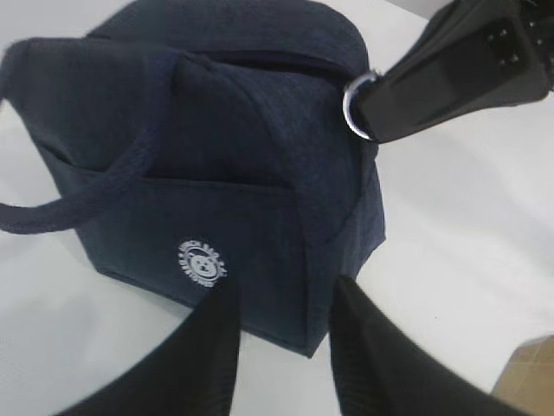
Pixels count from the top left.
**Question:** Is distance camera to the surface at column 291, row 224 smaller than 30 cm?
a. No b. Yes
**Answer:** b

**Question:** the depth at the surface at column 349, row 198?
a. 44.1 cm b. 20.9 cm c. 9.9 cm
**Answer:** b

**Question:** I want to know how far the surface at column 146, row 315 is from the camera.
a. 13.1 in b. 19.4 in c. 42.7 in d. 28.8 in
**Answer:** a

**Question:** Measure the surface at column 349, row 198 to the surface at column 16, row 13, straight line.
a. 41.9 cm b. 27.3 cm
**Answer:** a

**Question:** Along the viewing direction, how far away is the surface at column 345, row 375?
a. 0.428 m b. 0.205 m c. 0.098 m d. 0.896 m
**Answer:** c

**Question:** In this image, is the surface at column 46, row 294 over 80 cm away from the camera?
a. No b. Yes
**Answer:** a

